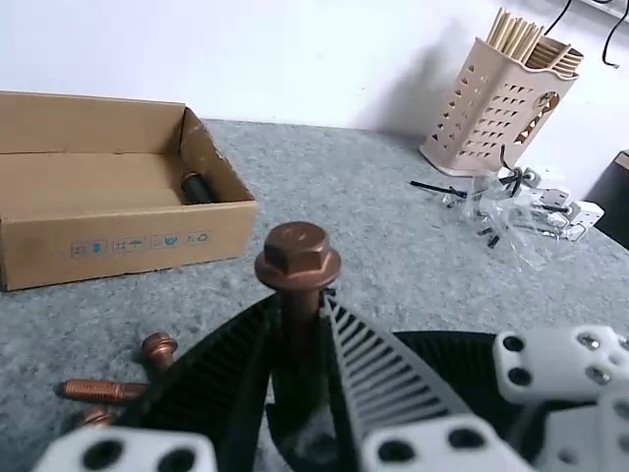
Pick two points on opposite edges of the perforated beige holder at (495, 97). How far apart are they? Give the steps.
Real size ≈ 12.9 cm
Edge pixels: (450, 93), (533, 136)
Size in pixels = √((533 - 450)² + (136 - 93)²) = 93 px
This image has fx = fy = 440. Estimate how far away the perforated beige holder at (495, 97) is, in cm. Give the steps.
Distance = focal length × real size / size in pixels = 440 × 12.9 / 93 = 61.0 cm
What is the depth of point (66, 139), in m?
0.35
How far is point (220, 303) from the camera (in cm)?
29.3
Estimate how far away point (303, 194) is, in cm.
43.3
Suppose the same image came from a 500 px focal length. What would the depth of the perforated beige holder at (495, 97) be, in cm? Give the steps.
Distance = focal length × real size / size in pixels = 500 × 12.9 / 93 = 69.4 cm
